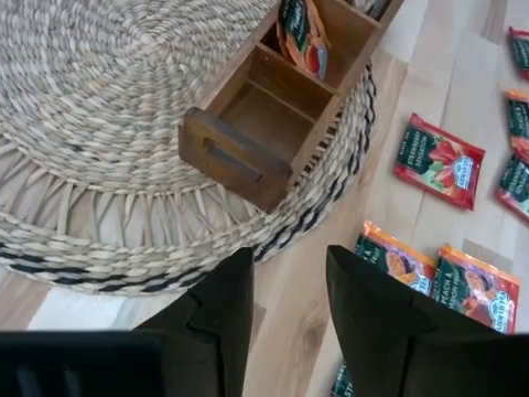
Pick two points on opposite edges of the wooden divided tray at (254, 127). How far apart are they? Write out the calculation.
Real span ≈ 7.7 cm
Edges: (241, 46), (338, 109)
Span in pixels = √((338 − 241)² + (109 − 46)²) = 116 px
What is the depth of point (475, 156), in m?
0.313
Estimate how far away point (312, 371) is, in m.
0.234
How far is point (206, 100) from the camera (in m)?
0.219
